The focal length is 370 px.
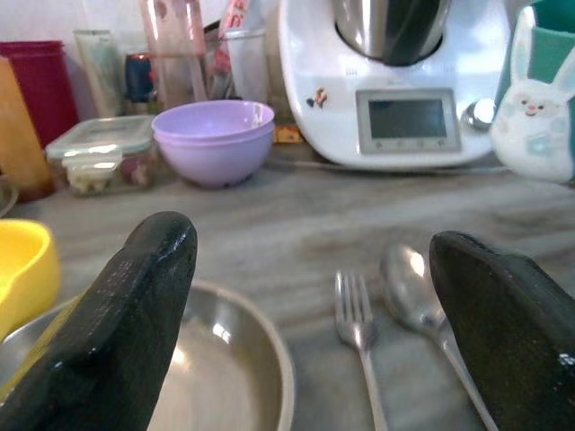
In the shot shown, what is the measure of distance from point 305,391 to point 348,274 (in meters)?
0.102

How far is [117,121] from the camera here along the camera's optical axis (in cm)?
48.0

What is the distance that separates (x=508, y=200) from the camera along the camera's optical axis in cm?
38.2

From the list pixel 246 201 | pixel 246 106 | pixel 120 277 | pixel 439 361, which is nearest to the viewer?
pixel 120 277

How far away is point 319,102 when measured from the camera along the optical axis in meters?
0.445

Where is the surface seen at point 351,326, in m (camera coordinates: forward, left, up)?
(0.224, -0.037, -0.070)

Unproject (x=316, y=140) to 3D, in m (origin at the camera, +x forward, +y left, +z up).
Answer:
(0.435, -0.030, 0.086)

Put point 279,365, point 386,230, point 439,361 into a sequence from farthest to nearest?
point 386,230 → point 439,361 → point 279,365

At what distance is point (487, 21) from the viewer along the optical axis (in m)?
0.482

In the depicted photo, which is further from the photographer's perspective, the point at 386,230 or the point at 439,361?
the point at 386,230

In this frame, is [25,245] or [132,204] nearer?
[25,245]

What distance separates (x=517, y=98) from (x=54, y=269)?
0.282 meters

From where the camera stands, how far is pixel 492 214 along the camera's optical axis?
0.357 m

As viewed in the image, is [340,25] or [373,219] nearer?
[373,219]

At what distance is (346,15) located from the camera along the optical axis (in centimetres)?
47.6

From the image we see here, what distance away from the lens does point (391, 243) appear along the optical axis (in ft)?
1.025

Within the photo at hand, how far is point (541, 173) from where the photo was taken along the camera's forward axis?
206 mm

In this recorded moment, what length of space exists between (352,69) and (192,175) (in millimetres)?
238

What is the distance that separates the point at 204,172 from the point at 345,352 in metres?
0.261

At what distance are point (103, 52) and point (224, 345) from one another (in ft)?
1.795

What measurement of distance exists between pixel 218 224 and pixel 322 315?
0.155 m

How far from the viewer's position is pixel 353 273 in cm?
27.2

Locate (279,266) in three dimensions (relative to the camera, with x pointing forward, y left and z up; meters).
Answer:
(0.287, 0.009, -0.042)
